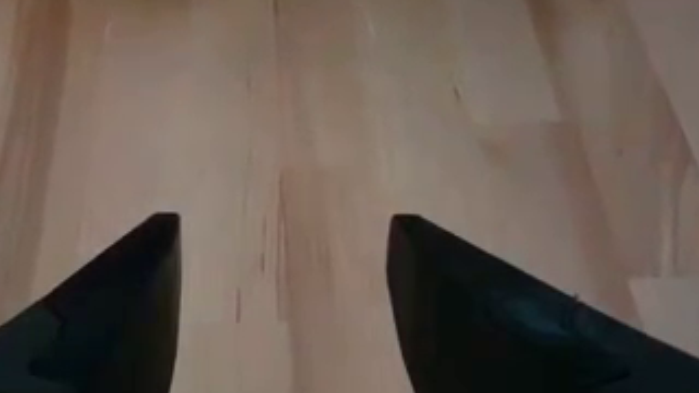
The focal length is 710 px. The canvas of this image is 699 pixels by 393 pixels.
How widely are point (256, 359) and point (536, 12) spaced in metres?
0.23

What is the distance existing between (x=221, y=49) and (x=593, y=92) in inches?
7.32

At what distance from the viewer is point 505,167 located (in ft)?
1.12

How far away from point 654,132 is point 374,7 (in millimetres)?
149

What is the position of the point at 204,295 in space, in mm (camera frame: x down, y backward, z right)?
(42, -301, -62)

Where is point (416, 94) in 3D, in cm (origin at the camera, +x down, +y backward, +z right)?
(-5.1, -35.7, 3.2)

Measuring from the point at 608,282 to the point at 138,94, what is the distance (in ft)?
0.76

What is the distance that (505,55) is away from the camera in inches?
14.66

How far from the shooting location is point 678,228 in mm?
331

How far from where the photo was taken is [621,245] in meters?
0.33

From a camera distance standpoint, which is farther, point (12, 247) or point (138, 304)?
point (12, 247)

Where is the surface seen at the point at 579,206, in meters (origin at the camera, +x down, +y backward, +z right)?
(0.003, -0.333, 0.099)

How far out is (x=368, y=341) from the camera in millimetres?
298

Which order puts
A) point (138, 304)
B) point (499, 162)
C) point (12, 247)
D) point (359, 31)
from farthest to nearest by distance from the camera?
point (359, 31), point (499, 162), point (12, 247), point (138, 304)

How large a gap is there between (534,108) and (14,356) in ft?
1.06

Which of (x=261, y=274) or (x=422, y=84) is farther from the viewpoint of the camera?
(x=422, y=84)

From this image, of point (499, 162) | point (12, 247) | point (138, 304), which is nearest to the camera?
point (138, 304)

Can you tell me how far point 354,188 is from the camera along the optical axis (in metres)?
0.33

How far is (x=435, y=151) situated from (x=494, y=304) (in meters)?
0.27

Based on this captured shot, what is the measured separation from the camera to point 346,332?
299 millimetres

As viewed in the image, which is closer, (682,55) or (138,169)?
(138,169)

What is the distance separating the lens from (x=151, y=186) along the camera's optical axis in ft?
1.06

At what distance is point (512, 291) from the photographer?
84 mm
